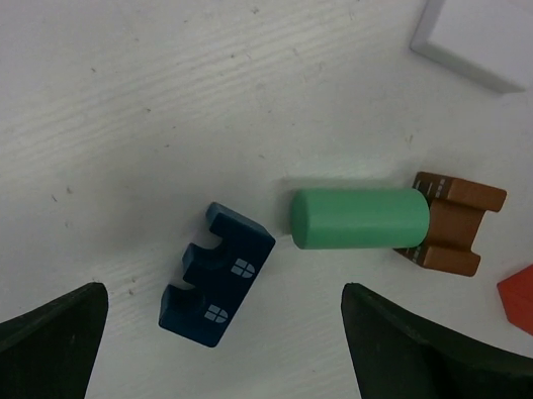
Suppose wrapping paper unrolled sideways across the frame reached the white block at (489, 40) first and the dark blue block at (198, 313) second. Which edge, right or left, did it start at?
=> Right.
If y grows downward from the top of the photo, does the dark blue block at (198, 313) have a bigger y than the white block at (489, 40)?
=> Yes.
In the camera image, which one lacks the other on its left side: the green cylinder at (331, 219) or the dark blue block at (198, 313)?
=> The dark blue block.
If a cursor moved straight across the picture from left to right, would it pass the white block at (489, 40) before the green cylinder at (331, 219)?
=> No.
If this photo were flipped upside down, would the dark blue block at (198, 313) appear above the green cylinder at (331, 219)?
=> Yes.
